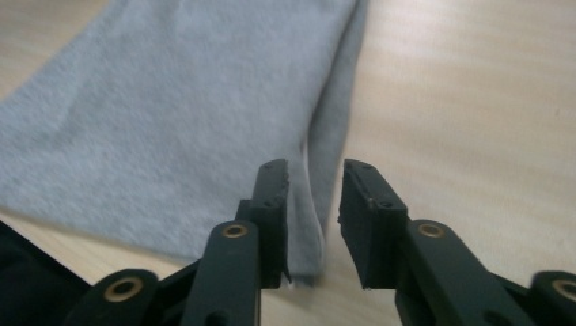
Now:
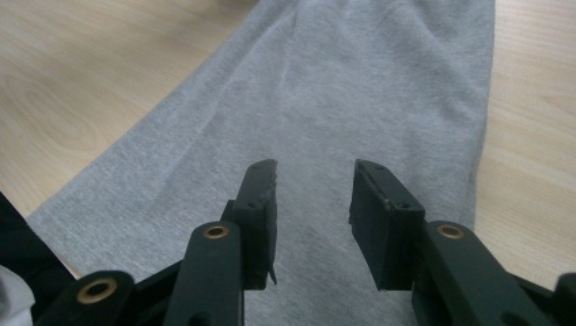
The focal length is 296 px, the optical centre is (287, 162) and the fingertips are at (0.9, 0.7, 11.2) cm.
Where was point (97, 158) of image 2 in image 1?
[2, 100]
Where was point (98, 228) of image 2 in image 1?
[6, 163]
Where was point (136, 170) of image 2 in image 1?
[41, 107]
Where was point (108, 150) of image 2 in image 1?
[11, 93]
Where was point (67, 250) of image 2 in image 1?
out of view
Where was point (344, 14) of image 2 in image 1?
out of view
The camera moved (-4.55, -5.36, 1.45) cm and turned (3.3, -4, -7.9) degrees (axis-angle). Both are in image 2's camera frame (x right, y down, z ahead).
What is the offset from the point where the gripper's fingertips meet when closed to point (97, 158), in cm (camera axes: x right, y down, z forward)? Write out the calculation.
Match in image 1: (2, 100)
Lens distortion: small
With the camera's turn undone = (2, 100) rotated by (-3.3, 4, 7.9) degrees = (52, 86)
Shift in y = 86 - 158 = -72 px
Pixels from centre = 86 - 162 = -76 px
Depth = (focal length * move down - pixels from centre * move ahead) / shift = (296 * (-5.36) - (-76) * 1.45) / (-72) = (-1586.56 - (-110.2)) / (-72) = -1476.36 / (-72) = 20.5 cm
Right of the camera = (x - centre x) * depth / focal length = (97 - 287) * 20.5 / 296 = -13.2 cm
Down from the camera = (y - centre y) * depth / focal length = (158 - 162) * 20.5 / 296 = -0.3 cm
From the fingertips = (right, down, depth) - fingertips = (-13.2, -0.3, 20.5) - (0.9, 0.7, 11.2) = (-14.1, -1.0, 9.3) cm
Between the fingers? no
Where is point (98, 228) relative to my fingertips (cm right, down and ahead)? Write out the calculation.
Match in image 1: (6, 163)
Lens distortion: small
With the camera's turn undone = (6, 163) rotated by (-3.3, 4, 7.9) degrees = (44, 145)
Shift in y = 145 - 228 = -83 px
Pixels from centre = 145 - 162 = -17 px
Depth = (focal length * move down - pixels from centre * move ahead) / shift = (296 * (-5.36) - (-17) * 1.45) / (-83) = (-1586.56 - (-24.65)) / (-83) = -1561.91 / (-83) = 18.8 cm
Right of the camera ~ -12.1 cm
Down from the camera ~ 4.3 cm
From the fingertips = (right, down, depth) - fingertips = (-12.1, 4.3, 18.8) - (0.9, 0.7, 11.2) = (-13.0, 3.6, 7.6) cm
Between the fingers? no
